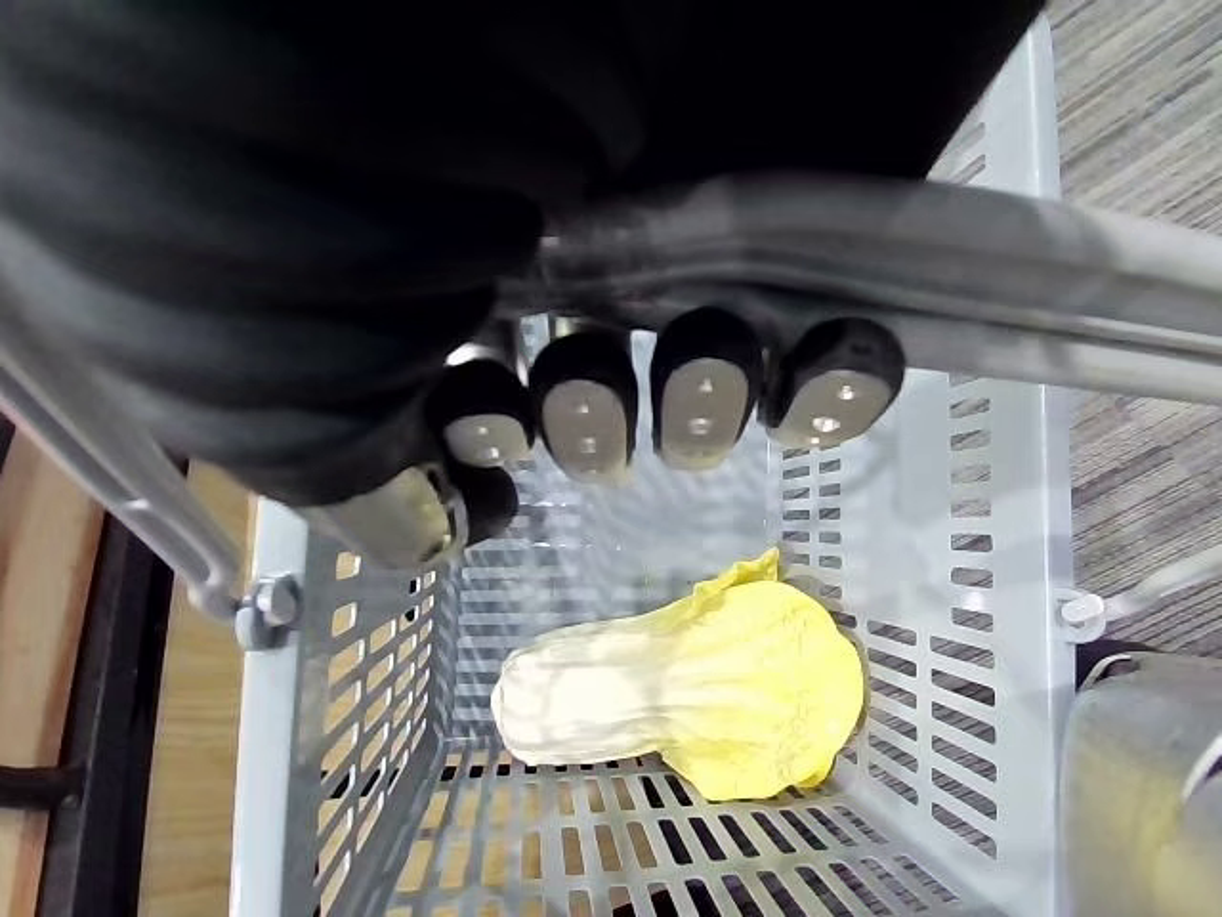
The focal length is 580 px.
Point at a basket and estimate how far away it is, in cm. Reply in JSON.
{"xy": [384, 803], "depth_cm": 24.2}
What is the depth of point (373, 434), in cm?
7.0
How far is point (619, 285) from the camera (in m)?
0.078
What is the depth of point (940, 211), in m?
0.068
